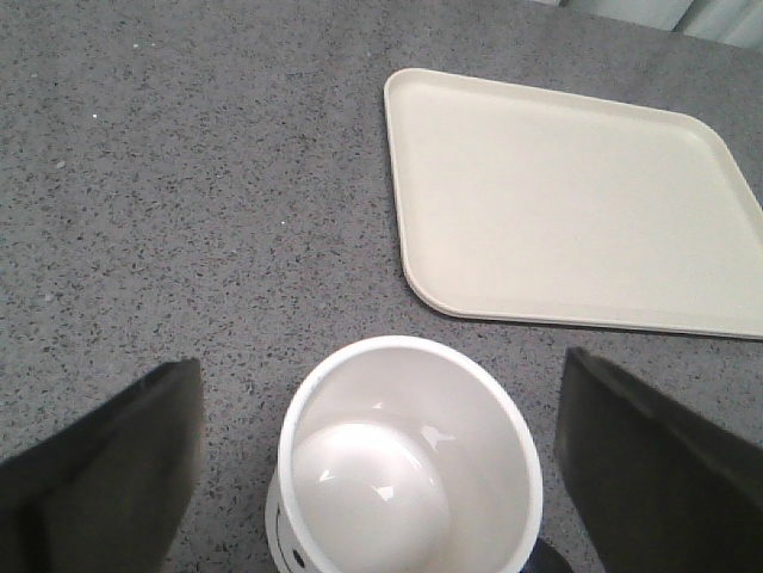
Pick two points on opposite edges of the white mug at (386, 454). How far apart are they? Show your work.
Actual span ≈ 9.5 cm
Edge pixels: (278, 454), (537, 454)
Span in pixels = 537 − 278 = 259 px
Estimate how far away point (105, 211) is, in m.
0.325
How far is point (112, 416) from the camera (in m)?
0.081
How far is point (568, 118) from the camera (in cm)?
48.4
